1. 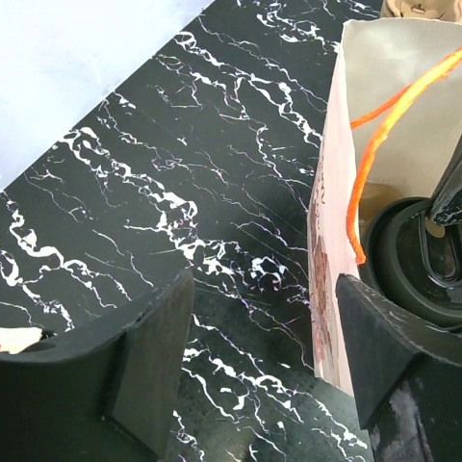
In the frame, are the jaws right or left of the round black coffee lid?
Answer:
left
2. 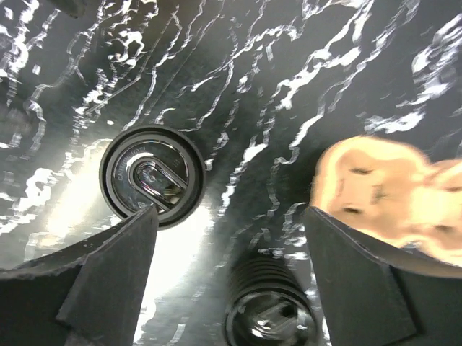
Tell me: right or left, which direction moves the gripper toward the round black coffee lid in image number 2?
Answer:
left
